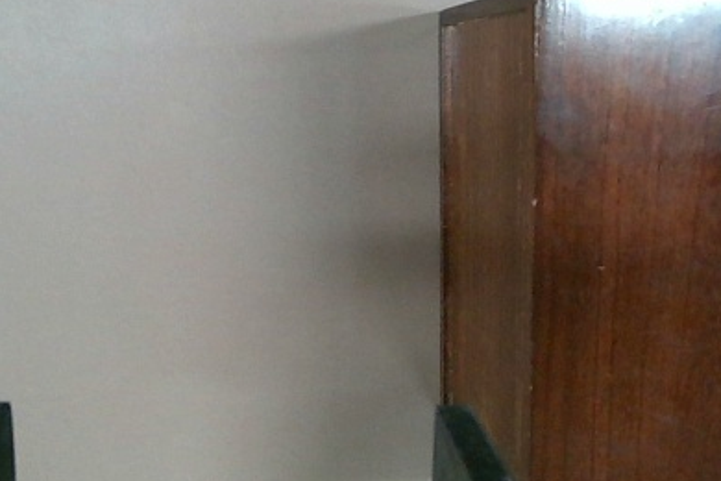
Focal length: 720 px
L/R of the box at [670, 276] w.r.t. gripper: Right
